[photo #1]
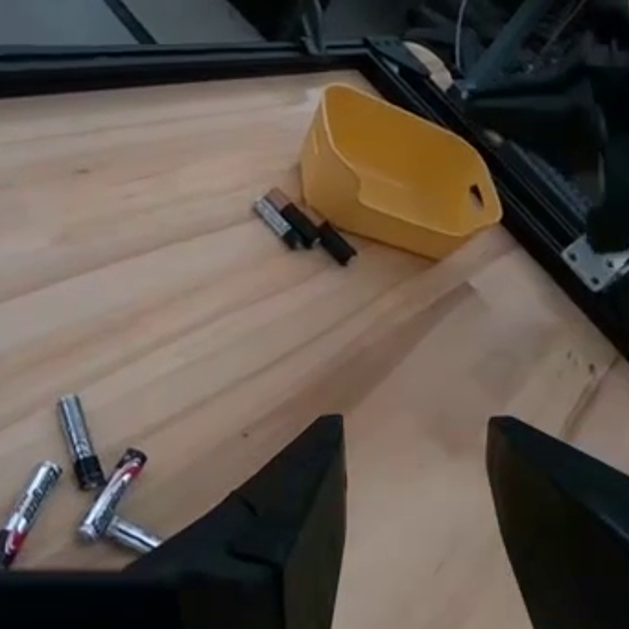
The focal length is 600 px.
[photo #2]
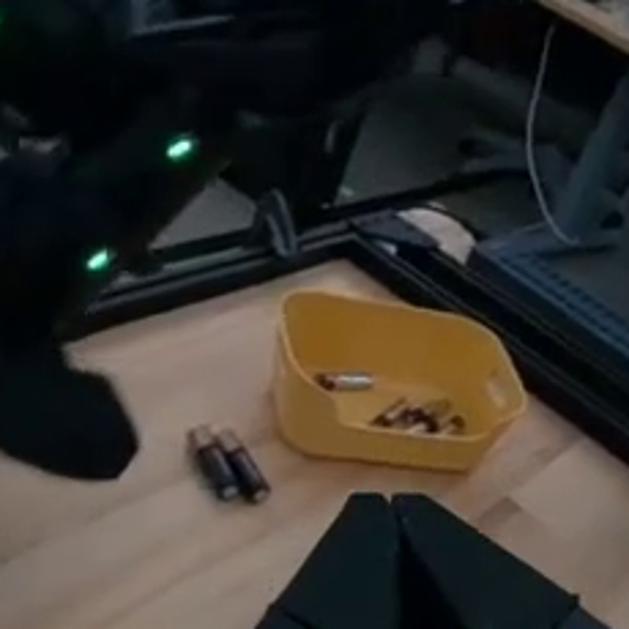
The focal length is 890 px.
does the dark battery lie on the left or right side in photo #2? left
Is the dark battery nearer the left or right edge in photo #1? left
